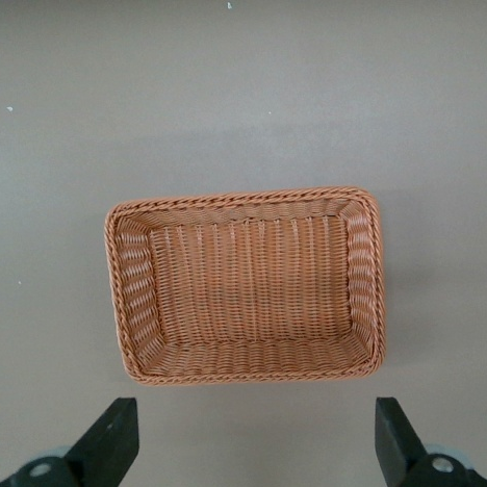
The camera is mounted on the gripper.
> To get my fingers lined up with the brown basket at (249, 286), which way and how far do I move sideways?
Left by 38 mm.
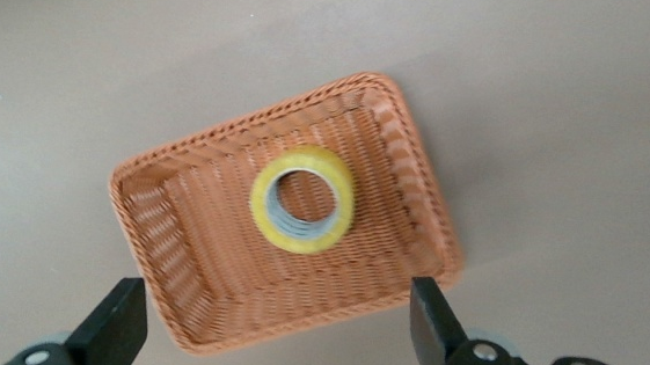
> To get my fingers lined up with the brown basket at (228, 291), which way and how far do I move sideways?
Left by 90 mm.
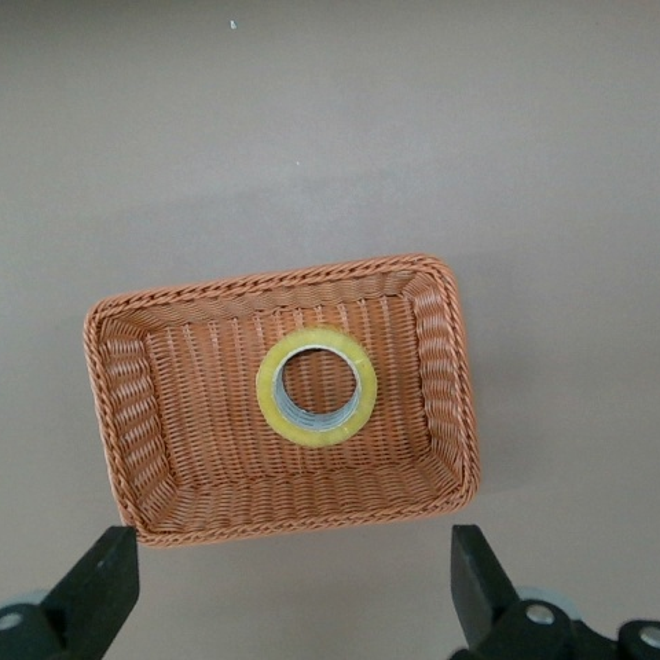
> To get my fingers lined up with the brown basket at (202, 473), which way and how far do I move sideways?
Left by 124 mm.
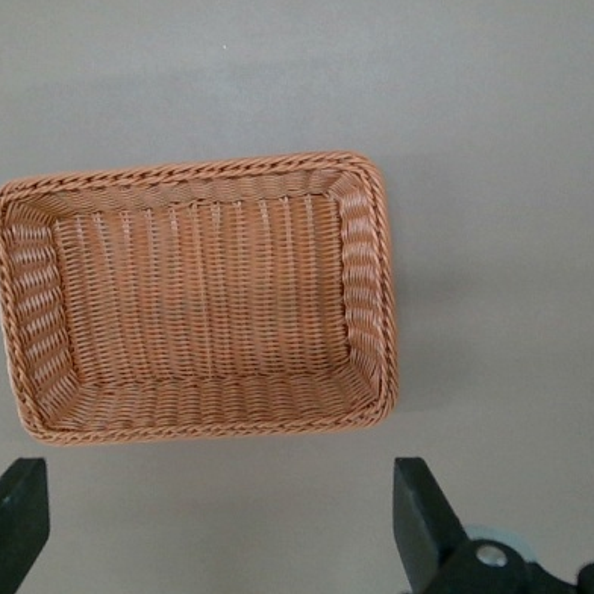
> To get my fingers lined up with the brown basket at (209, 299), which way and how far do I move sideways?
Left by 38 mm.
